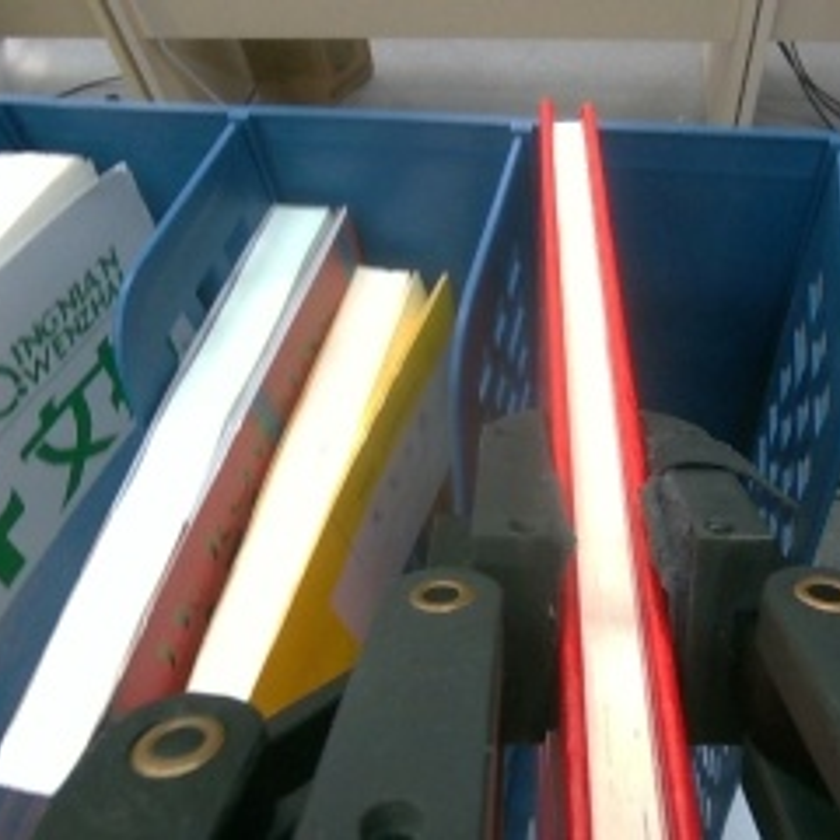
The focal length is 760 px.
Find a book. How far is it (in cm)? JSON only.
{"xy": [127, 635], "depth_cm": 15.6}
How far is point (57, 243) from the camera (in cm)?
21.5
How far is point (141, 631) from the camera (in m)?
0.158
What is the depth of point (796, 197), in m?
0.208
